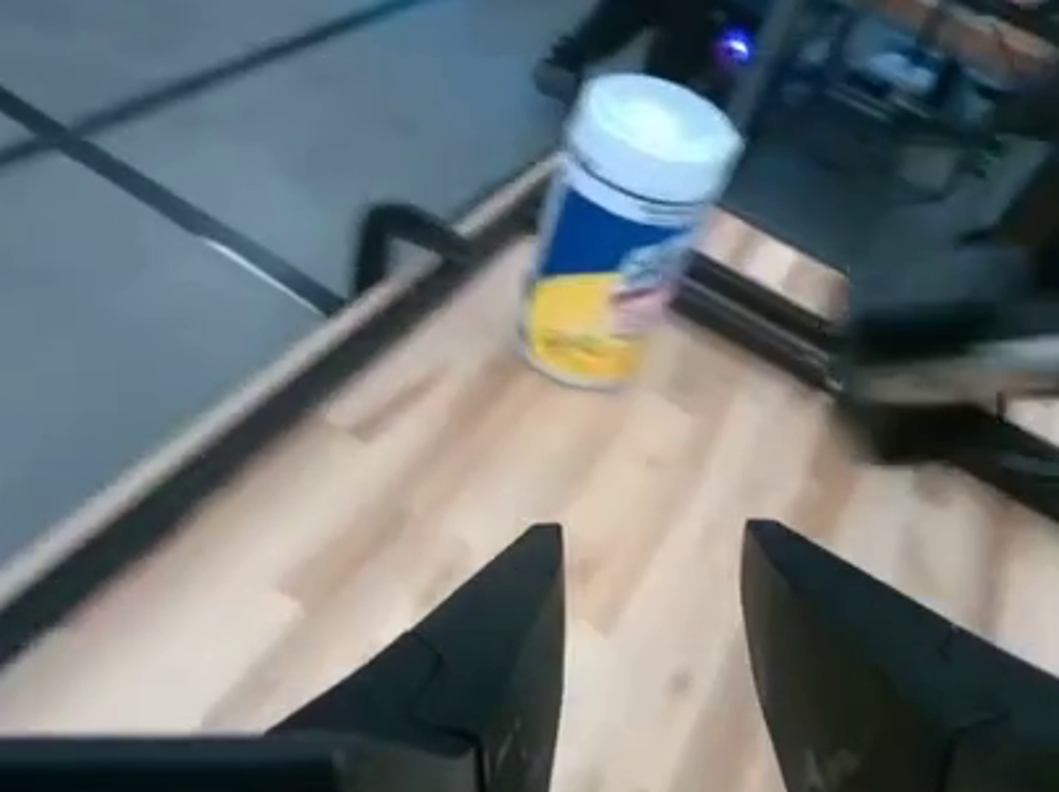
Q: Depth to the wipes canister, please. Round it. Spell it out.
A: Fifty-two centimetres
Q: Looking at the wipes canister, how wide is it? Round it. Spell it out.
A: Eleven centimetres
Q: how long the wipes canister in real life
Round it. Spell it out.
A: Twenty-two centimetres
